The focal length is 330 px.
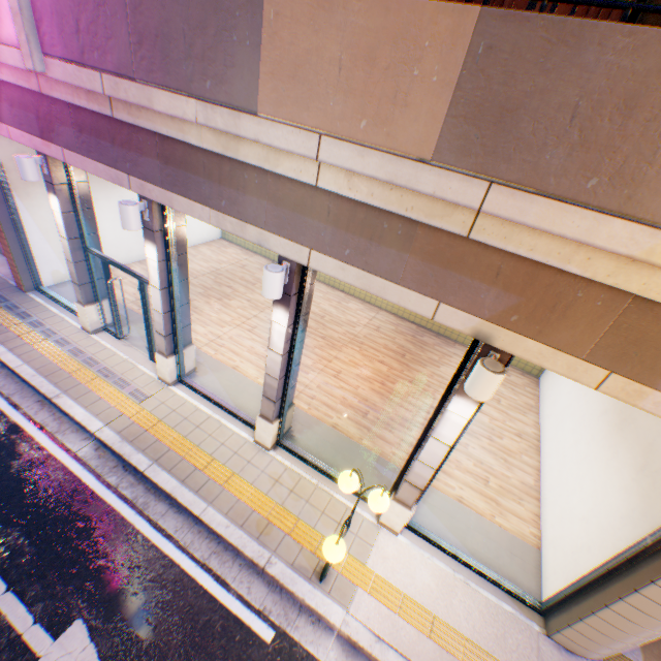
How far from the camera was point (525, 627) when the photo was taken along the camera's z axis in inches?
205

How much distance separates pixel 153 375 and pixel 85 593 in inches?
166

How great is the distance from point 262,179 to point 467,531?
704cm

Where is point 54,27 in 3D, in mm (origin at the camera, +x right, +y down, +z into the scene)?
(-3785, -4152, 4527)

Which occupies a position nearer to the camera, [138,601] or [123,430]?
[138,601]

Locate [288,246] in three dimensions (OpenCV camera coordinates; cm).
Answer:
(-56, -113, 445)

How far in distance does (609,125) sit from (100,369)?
943 cm

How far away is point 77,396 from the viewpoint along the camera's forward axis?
23.1 ft

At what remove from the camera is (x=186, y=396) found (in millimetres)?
7586

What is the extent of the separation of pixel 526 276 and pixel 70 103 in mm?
7156

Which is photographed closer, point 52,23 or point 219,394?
point 52,23

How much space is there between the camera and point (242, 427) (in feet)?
23.7

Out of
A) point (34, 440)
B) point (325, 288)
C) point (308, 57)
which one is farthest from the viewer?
point (325, 288)

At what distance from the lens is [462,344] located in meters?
11.8

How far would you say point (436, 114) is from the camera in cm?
287

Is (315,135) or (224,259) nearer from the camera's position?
(315,135)

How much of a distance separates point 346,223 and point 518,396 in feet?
29.1

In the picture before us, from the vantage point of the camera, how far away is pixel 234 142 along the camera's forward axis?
403 cm

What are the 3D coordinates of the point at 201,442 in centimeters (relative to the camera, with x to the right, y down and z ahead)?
(-261, 228, 671)

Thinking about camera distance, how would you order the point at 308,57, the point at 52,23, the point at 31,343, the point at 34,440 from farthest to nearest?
the point at 31,343 > the point at 34,440 > the point at 52,23 > the point at 308,57

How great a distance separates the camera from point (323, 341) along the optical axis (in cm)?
1036

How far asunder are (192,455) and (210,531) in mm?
1422

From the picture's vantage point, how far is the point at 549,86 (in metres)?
2.46
